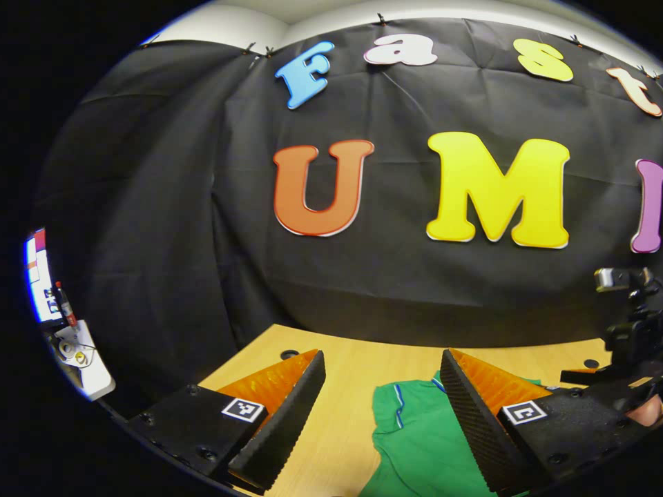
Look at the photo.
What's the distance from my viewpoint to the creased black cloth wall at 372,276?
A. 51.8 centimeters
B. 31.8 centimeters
A
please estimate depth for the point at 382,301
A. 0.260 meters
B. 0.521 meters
B
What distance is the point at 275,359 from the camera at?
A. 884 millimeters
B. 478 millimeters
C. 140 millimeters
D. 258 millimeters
B
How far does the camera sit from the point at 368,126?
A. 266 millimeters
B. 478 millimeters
B
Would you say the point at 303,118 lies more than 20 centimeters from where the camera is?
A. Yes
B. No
A
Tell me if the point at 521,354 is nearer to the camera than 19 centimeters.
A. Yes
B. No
B
